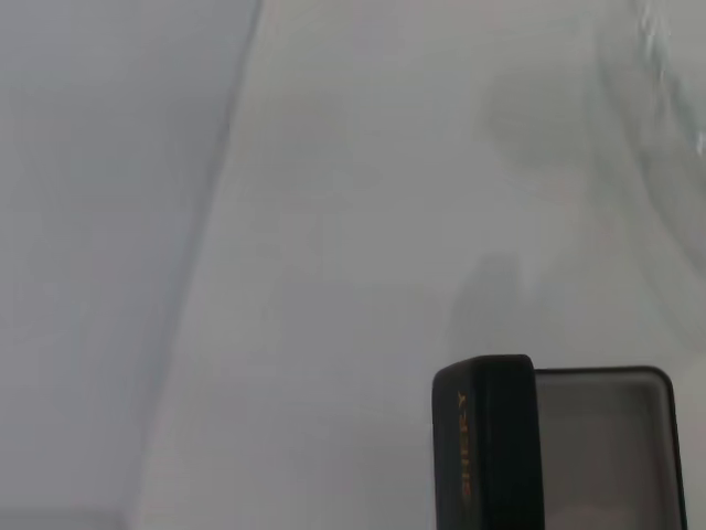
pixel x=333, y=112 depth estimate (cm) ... 40
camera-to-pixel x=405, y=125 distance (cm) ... 39
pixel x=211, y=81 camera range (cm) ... 41
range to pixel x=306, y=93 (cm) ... 40
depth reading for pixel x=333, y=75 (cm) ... 40
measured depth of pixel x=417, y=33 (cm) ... 41
